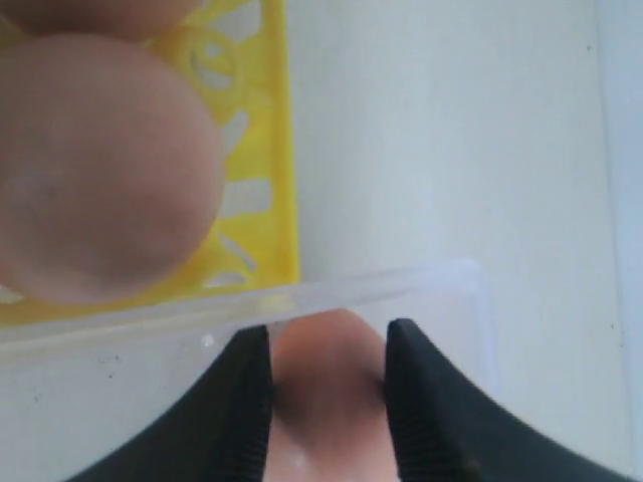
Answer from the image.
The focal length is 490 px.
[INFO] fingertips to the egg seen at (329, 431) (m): 0.02
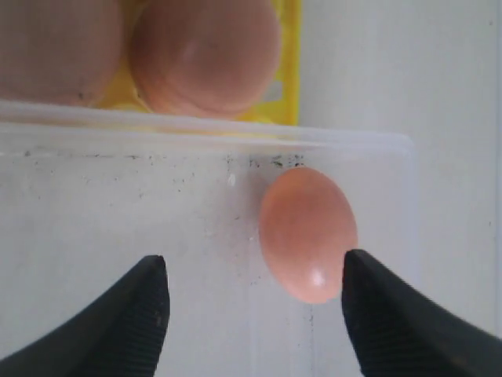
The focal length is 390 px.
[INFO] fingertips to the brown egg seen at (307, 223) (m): 0.04
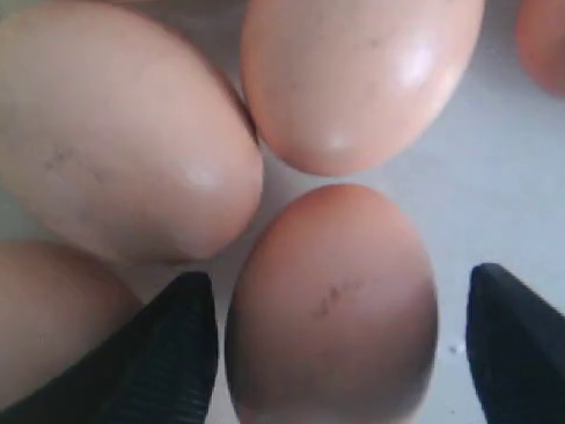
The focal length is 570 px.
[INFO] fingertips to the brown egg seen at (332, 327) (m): 0.02
